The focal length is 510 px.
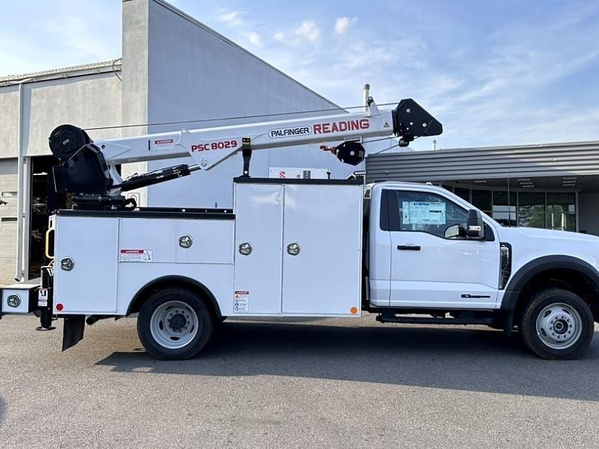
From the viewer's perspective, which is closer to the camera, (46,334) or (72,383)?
(72,383)

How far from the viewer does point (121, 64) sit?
39.9 ft

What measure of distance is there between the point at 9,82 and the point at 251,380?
1247 centimetres

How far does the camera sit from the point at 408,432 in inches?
168

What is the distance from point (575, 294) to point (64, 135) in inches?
279

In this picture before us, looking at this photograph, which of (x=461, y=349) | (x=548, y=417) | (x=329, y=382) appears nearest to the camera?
(x=548, y=417)

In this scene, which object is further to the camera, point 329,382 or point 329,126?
point 329,126

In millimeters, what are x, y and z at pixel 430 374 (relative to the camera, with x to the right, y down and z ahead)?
(1511, 1722, 5822)

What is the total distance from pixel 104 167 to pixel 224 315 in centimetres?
271

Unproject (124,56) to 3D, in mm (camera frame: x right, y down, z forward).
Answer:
(-4076, -3905, 11863)

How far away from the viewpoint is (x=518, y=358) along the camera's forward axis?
21.3 ft

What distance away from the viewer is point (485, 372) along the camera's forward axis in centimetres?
591

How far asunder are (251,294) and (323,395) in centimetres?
165

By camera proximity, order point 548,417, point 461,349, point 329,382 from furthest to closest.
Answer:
point 461,349 > point 329,382 > point 548,417

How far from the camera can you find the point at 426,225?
649 centimetres

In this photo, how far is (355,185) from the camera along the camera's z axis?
245 inches

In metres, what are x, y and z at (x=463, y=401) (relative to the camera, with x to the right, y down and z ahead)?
(1.61, 1.74, 4.97)

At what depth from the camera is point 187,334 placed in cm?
642

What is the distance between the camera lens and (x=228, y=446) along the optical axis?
4.02 metres

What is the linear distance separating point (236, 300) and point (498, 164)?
16.5m

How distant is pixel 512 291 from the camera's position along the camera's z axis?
6.30 meters

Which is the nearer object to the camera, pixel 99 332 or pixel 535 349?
pixel 535 349

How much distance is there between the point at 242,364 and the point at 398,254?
2.36 meters
